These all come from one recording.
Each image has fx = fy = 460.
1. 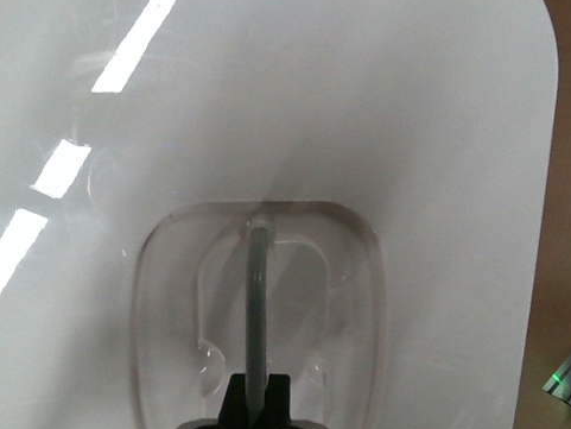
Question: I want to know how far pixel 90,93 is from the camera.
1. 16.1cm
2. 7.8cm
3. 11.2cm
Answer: 1

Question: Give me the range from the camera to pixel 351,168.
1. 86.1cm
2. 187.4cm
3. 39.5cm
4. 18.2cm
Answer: 4

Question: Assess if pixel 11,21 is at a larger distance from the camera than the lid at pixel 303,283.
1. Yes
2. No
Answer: 2

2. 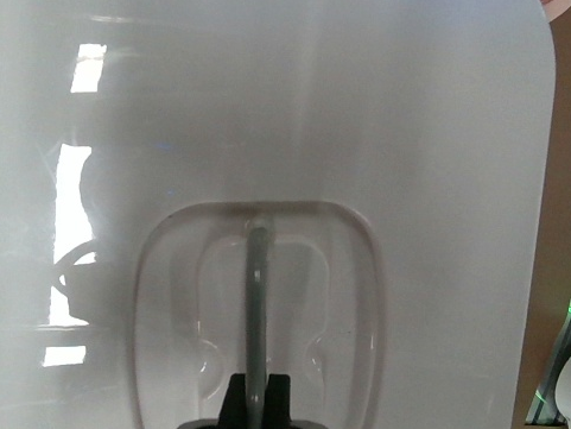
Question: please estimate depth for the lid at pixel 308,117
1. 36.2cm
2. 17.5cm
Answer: 2

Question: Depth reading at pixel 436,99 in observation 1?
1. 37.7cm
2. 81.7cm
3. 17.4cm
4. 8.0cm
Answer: 3

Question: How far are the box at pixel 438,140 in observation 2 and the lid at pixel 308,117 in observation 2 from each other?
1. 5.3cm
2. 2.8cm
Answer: 1

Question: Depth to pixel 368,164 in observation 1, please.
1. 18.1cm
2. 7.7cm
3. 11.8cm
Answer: 1

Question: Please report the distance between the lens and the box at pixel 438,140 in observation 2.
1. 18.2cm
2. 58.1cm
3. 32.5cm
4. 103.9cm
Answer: 1

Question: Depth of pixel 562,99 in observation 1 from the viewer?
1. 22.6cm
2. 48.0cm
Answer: 2

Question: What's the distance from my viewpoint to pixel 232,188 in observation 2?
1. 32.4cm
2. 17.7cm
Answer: 2

